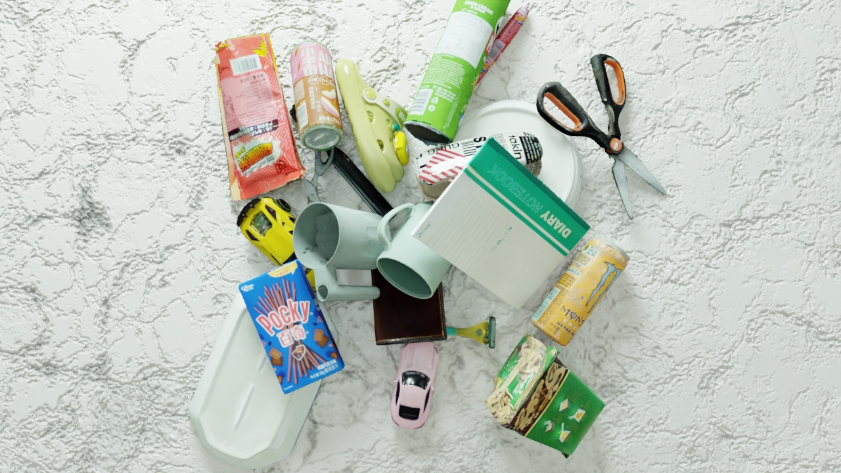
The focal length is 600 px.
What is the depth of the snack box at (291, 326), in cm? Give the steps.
Opposite edges: (266, 272), (314, 382)
Actual size ≈ 15.7 cm
Size in the image = √((314 - 266)² + (382 - 272)²) = 120 px
Distance = focal length · actual size / size in the image = 600 · 15.7 / 120 = 78.5 cm
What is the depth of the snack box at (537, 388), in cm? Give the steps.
Opposite edges: (500, 369), (589, 429)
Actual size ≈ 13.8 cm
Size in the image = √((589 - 500)² + (429 - 369)²) = 107 px
Distance = focal length · actual size / size in the image = 600 · 13.8 / 107 = 77.4 cm
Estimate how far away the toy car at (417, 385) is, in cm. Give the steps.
Opposite edges: (421, 342), (406, 428)
Actual size ≈ 11.8 cm
Size in the image = √((421 - 406)² + (428 - 342)²) = 87 px
Distance = focal length · actual size / size in the image = 600 · 11.8 / 87 = 81.4 cm
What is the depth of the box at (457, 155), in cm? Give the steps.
Opposite edges: (417, 178), (542, 148)
Actual size ≈ 16.5 cm
Size in the image = √((542 - 417)² + (178 - 148)²) = 129 px
Distance = focal length · actual size / size in the image = 600 · 16.5 / 129 = 76.7 cm
